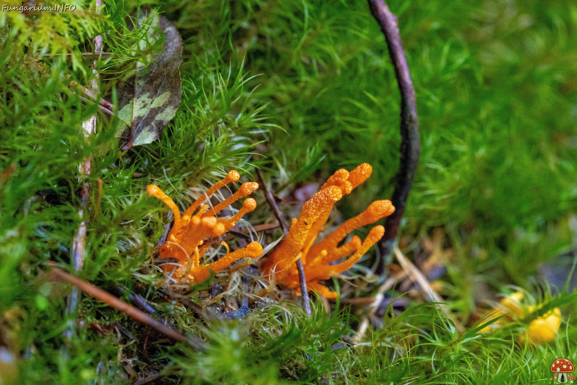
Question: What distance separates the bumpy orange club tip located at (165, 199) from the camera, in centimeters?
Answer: 14.9 cm

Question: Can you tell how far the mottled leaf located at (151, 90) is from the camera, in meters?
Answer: 0.169 m

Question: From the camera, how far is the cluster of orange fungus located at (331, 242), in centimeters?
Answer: 17.5 cm

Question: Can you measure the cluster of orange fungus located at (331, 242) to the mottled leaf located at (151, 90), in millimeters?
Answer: 82 mm

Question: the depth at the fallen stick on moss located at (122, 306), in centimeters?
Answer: 13.6 cm

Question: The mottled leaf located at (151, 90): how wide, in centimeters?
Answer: 2.1 cm

